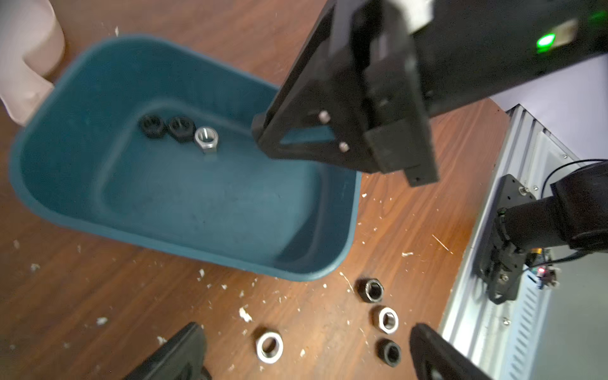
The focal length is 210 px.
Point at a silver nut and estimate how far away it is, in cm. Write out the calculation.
Position in the image: (205, 135)
Endpoints: (204, 152), (207, 127)
Size in the image = √((207 - 204)² + (152 - 127)²) = 25 px
Real size ≈ 2.8 cm
Distance = focal length × real size / size in the image = 210 × 2.8 / 25 = 23.5 cm
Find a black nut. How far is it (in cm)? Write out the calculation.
Position in the image: (182, 128)
Endpoints: (178, 141), (184, 117)
Size in the image = √((184 - 178)² + (141 - 117)²) = 25 px
Real size ≈ 2.7 cm
Distance = focal length × real size / size in the image = 210 × 2.7 / 25 = 22.7 cm
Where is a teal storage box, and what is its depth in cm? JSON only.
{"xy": [237, 209], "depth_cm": 23.3}
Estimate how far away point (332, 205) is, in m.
0.24
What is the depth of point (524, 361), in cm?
28.2
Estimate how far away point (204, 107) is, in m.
0.25
